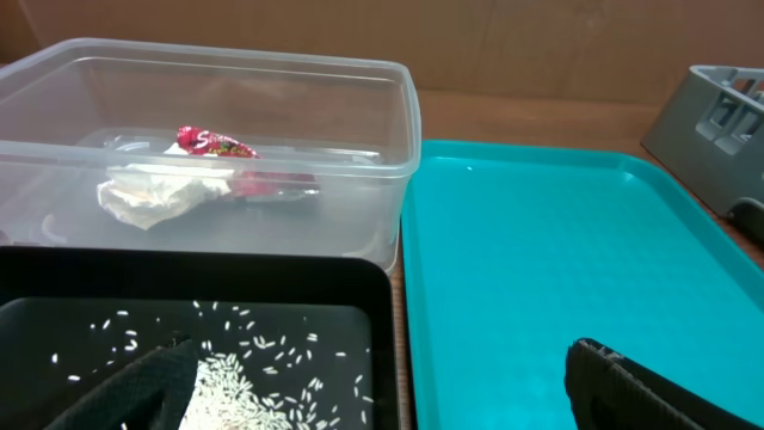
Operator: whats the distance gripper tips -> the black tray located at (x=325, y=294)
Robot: 180 mm
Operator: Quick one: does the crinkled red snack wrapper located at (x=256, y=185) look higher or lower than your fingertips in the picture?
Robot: higher
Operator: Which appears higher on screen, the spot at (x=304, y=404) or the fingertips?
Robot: the fingertips
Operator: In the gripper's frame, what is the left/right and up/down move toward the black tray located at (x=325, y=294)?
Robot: left 40 mm / down 95 mm
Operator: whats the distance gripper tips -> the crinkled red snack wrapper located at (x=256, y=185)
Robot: 179 mm
